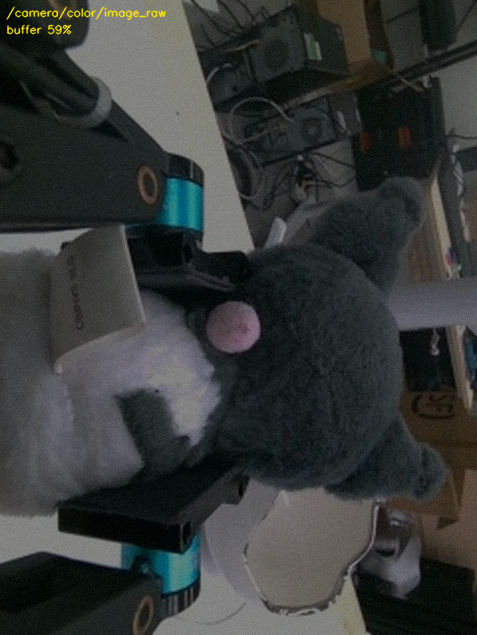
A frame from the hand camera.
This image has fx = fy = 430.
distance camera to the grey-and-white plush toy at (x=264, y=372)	8.1 cm.
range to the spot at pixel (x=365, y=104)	248.5 cm.
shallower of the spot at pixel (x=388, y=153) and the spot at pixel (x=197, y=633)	The spot at pixel (x=197, y=633).
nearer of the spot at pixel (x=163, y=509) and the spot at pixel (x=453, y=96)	The spot at pixel (x=163, y=509).
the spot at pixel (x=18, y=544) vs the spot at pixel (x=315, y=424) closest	The spot at pixel (x=315, y=424).
